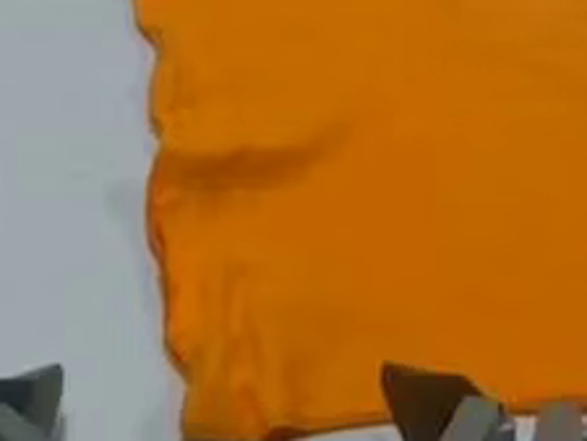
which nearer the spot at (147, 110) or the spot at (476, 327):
the spot at (476, 327)
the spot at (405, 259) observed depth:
31.0 centimeters
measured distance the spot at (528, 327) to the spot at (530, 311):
0.9 centimeters
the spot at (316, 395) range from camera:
24.9 centimeters
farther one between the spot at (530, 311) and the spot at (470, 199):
the spot at (470, 199)
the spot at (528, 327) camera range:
29.4 centimeters
